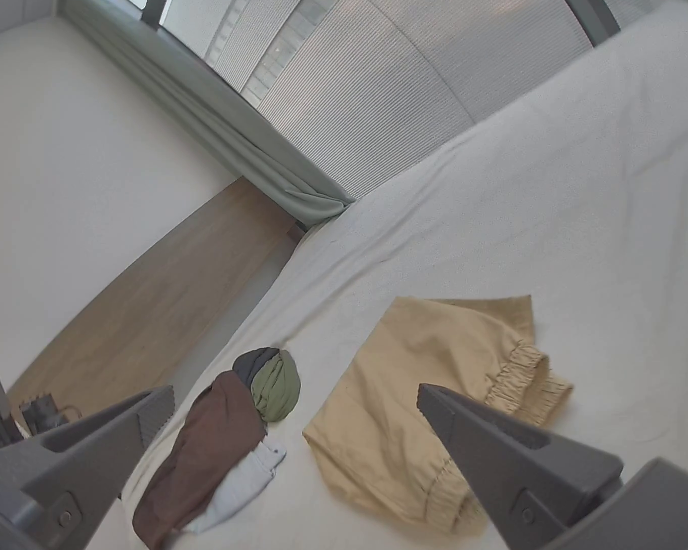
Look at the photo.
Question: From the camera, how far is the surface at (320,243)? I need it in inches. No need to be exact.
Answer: The depth is 42 in.

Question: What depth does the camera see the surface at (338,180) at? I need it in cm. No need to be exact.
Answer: 123 cm, roughly.

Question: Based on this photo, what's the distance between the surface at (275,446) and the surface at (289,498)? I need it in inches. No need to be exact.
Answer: Close to 4 in.

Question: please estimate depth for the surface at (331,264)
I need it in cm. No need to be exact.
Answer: That's 80 cm.

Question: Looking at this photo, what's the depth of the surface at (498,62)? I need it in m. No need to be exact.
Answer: 0.74 m from the camera.

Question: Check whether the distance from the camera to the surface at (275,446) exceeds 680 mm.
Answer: No

